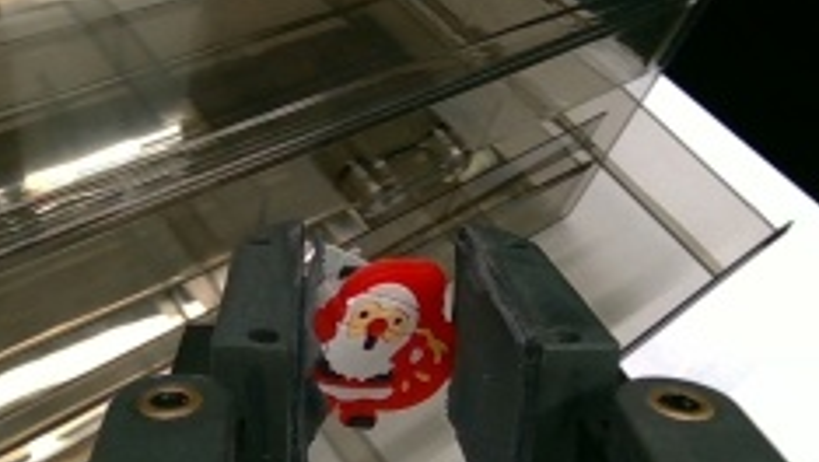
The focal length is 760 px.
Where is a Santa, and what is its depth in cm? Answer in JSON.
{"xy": [383, 323], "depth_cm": 10.3}
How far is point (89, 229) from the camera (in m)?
0.129
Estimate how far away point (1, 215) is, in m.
0.124
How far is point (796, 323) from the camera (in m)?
0.293
